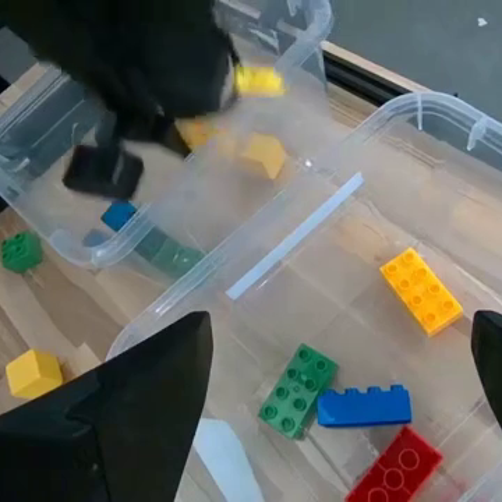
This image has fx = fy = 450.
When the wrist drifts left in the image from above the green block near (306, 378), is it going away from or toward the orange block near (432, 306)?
Away from
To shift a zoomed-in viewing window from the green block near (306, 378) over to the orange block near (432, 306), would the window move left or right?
Right
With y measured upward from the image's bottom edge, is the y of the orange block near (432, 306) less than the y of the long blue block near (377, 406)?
No
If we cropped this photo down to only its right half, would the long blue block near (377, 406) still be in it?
Yes
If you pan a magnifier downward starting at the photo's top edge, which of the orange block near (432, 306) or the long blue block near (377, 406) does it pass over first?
The orange block
